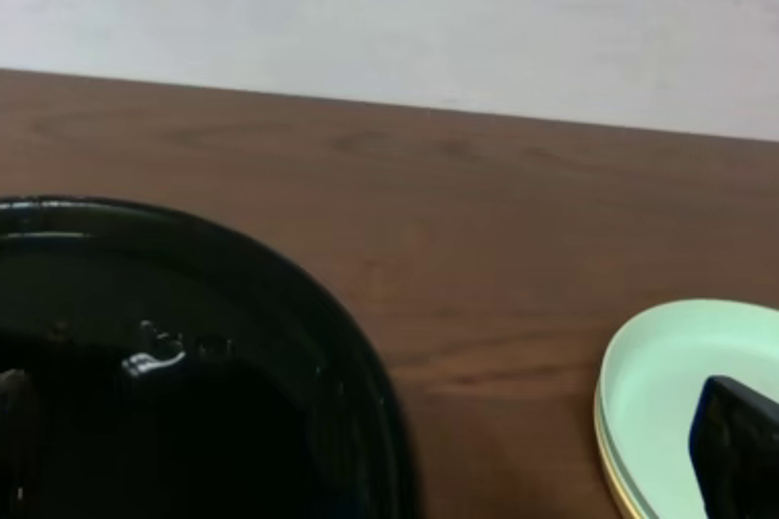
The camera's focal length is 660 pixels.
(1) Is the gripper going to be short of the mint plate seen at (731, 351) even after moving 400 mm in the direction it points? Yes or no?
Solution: No.
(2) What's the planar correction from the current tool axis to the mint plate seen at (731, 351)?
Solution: The gripper should go 19.3 cm to the right and 14.7 cm down.
